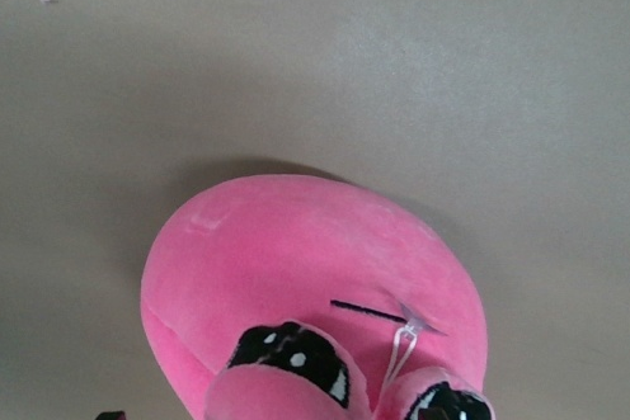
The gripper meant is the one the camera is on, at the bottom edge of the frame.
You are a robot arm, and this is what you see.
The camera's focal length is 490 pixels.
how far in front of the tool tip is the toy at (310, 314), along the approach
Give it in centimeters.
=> 1.7 cm.
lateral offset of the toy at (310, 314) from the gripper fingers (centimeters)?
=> Right by 1.2 cm.
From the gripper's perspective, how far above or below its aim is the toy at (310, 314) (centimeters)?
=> Up by 3.1 cm.
